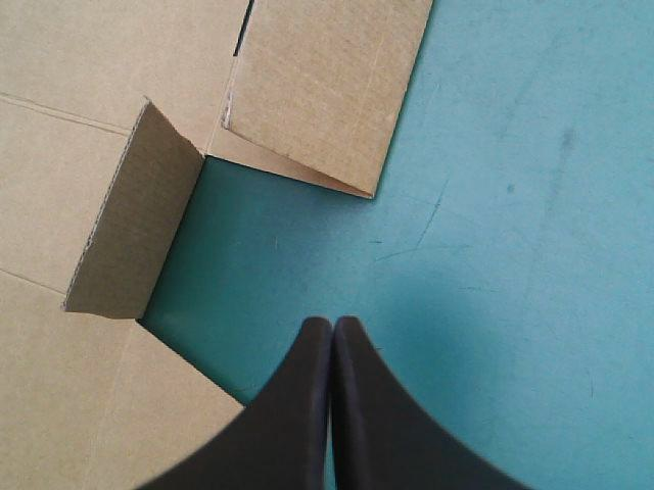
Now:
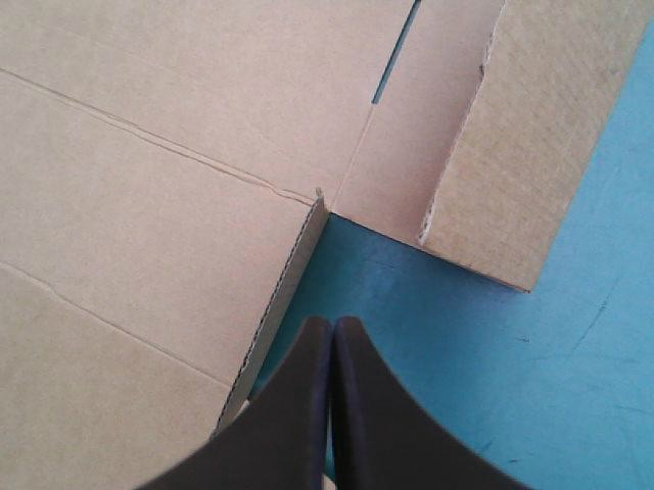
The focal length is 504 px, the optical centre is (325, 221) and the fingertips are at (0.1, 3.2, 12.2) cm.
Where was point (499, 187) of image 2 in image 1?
[303, 87]
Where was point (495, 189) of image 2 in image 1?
[299, 88]
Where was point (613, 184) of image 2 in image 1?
[436, 99]
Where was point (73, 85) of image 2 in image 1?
out of view
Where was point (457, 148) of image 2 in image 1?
[245, 44]
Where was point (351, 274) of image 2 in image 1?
[228, 206]
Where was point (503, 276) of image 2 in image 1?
[331, 172]
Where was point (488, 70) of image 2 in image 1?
out of view
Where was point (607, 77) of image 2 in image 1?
[406, 2]
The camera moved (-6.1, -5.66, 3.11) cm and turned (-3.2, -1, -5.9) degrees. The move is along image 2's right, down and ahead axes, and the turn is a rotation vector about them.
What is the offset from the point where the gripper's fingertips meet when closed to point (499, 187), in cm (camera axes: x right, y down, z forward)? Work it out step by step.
Match in image 1: (303, 87)
Lens distortion: small
Without the rotation = (303, 87) rotated by (3.2, 1, 5.9) degrees = (327, 55)
Disparity in x = 327 - 499 = -172 px
Pixels from centre = 327 - 325 = 2 px
Depth = (focal length · move right - pixels from centre · move ahead) / disparity = (504 · (-6.1) - 2 · 3.11) / (-172) = (-3074.4 - 6.22) / (-172) = -3080.62 / (-172) = 17.9 cm
Right of the camera = (x - centre x) · depth / focal length = (499 - 325) · 17.9 / 504 = 6.2 cm
Down from the camera = (y - centre y) · depth / focal length = (187 - 221) · 17.9 / 504 = -1.2 cm
From the fingertips = (right, down, depth) - fingertips = (6.2, -1.2, 17.9) - (0.1, 3.2, 12.2) = (6.1, -4.4, 5.7) cm
Between the fingers? no
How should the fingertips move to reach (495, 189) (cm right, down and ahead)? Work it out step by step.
Match in image 1: (299, 88)
Lens distortion: small
Without the rotation = (299, 88) rotated by (3.2, 1, 5.9) degrees = (323, 56)
Disparity in x = 323 - 495 = -172 px
Pixels from centre = 323 - 325 = -2 px
Depth = (focal length · move right - pixels from centre · move ahead) / disparity = (504 · (-6.1) - (-2) · 3.11) / (-172) = (-3074.4 - (-6.22)) / (-172) = -3068.18 / (-172) = 17.8 cm
Right of the camera = (x - centre x) · depth / focal length = (495 - 325) · 17.8 / 504 = 6.0 cm
Down from the camera = (y - centre y) · depth / focal length = (189 - 221) · 17.8 / 504 = -1.1 cm
From the fingertips = (right, down, depth) - fingertips = (6.0, -1.1, 17.8) - (0.1, 3.2, 12.2) = (5.9, -4.3, 5.6) cm
Between the fingers? no
